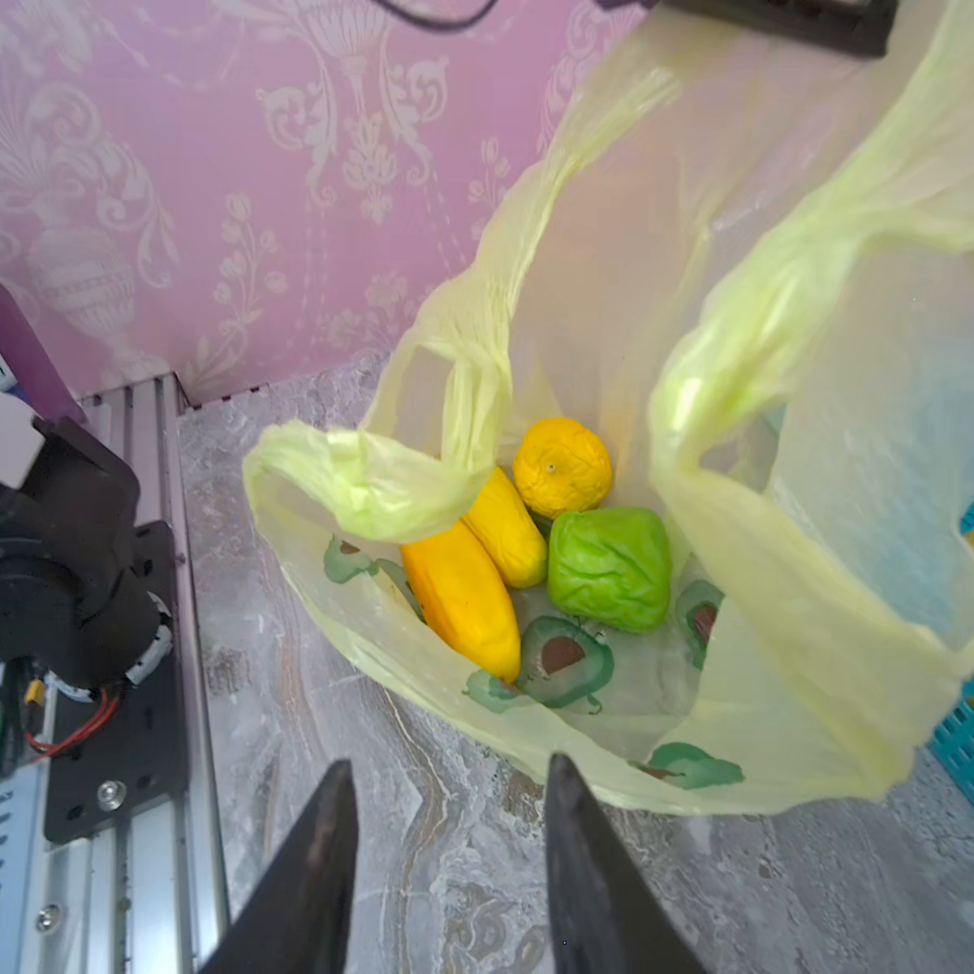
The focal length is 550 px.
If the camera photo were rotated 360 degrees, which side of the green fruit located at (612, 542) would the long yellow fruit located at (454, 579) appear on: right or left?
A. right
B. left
B. left
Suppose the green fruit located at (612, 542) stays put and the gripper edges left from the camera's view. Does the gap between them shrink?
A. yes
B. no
B. no
